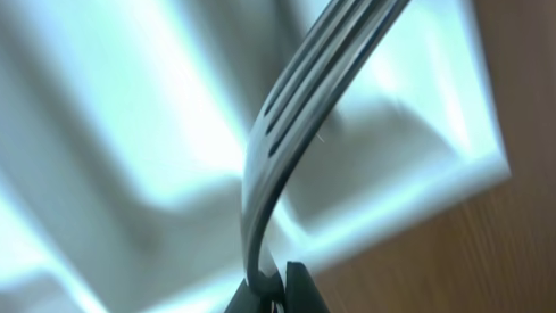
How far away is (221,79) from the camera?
201 millimetres

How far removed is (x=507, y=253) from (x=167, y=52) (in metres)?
0.29

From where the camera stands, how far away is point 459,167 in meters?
0.20

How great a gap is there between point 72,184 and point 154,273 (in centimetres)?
6.6

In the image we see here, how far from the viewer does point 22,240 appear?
0.21 m

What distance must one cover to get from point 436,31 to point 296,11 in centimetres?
7.3

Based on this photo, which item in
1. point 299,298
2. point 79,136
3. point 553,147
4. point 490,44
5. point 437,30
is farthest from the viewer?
point 553,147

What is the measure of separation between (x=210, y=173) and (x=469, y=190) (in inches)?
7.15

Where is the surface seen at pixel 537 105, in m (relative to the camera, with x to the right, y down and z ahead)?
(0.180, -0.036, 0.255)

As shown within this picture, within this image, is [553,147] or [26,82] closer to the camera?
[26,82]

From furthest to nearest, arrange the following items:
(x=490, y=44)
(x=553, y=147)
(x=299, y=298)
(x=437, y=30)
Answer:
(x=553, y=147)
(x=490, y=44)
(x=437, y=30)
(x=299, y=298)

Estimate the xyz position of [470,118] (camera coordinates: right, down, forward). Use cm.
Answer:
(9.7, -1.9, 18.6)

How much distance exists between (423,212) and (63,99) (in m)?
0.24

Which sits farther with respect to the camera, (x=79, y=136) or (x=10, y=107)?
(x=79, y=136)

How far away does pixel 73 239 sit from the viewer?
19.1 centimetres

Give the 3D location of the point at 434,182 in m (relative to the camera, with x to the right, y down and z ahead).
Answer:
(0.082, 0.014, 0.195)

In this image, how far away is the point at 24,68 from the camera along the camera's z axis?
0.18 meters

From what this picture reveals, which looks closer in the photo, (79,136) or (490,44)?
(79,136)

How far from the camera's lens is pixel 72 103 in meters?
0.19

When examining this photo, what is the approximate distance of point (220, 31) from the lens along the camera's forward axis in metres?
0.19

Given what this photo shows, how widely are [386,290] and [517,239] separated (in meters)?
0.11

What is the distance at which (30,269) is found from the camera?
21.2 cm

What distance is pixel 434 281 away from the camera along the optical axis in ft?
0.92
